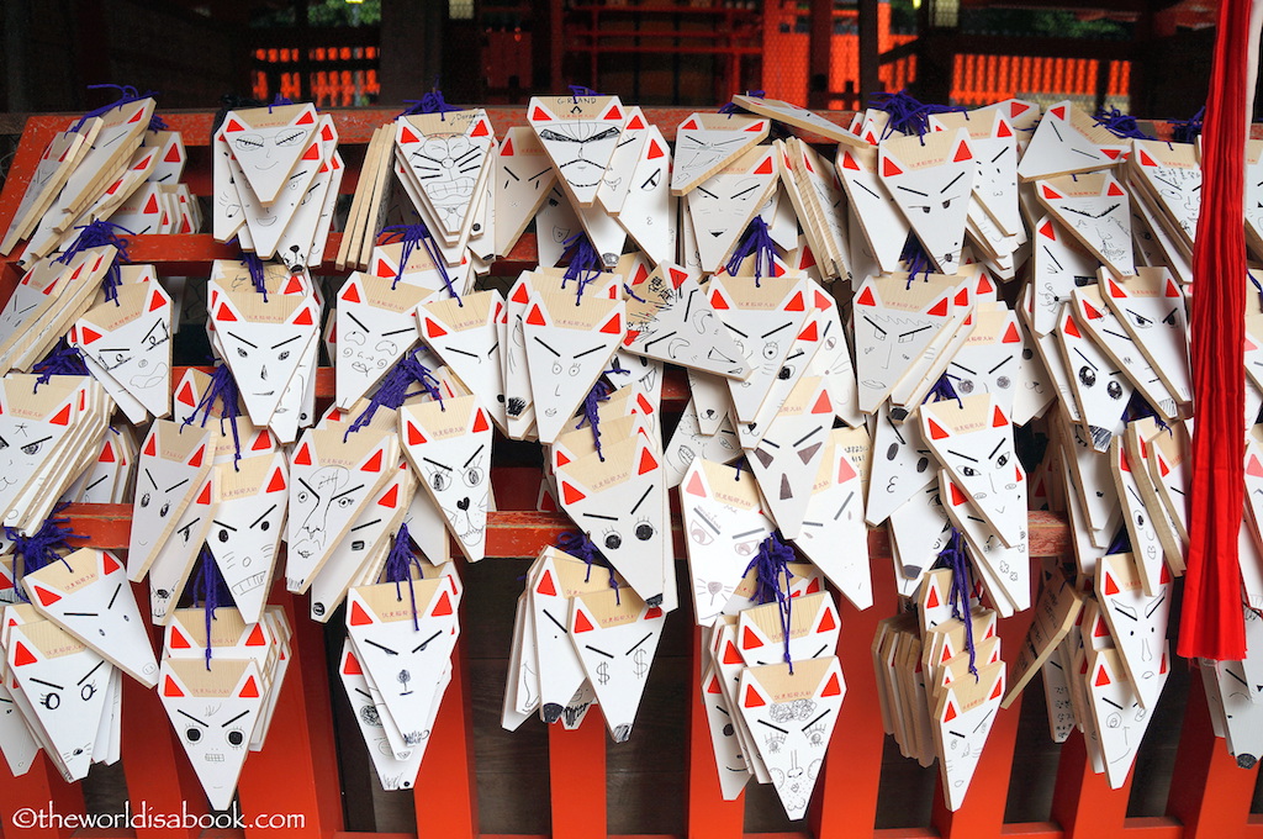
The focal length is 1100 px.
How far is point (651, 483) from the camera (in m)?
0.910
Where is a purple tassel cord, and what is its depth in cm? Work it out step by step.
Pixel: (960, 590)
Endpoints: (951, 528), (976, 680)
Size in the image = sqrt((976 - 951)^2 + (680 - 528)^2) = 154 px
Physical size ≈ 13.5 cm
Depth = focal length * physical size / size in the image = 1100 * 13.5 / 154 = 96.4 cm
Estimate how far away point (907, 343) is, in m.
0.925
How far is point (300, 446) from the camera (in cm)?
92.7
